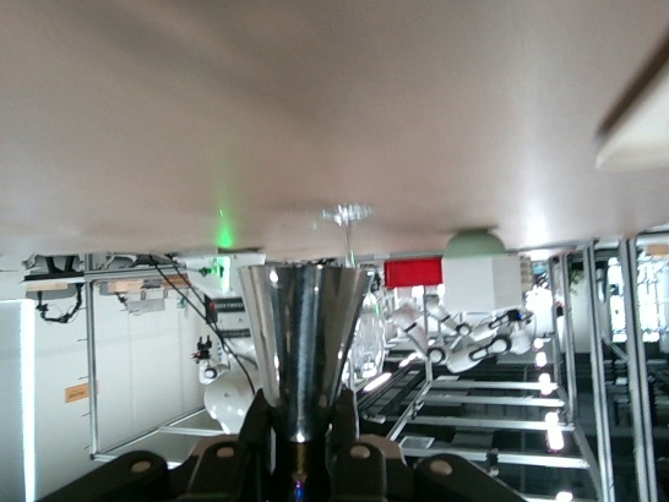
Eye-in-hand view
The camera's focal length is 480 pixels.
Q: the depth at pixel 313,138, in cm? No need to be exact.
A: 27
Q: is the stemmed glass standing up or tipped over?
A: It's standing upright on its base on the table, though the photo itself is upside down.
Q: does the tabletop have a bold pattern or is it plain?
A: It's plain, with no bold pattern on it.
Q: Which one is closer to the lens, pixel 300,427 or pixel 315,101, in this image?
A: pixel 300,427
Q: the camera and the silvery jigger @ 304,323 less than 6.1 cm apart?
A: No.
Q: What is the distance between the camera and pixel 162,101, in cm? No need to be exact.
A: 20
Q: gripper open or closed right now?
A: It's closed around a shiny metal cup-shaped piece.
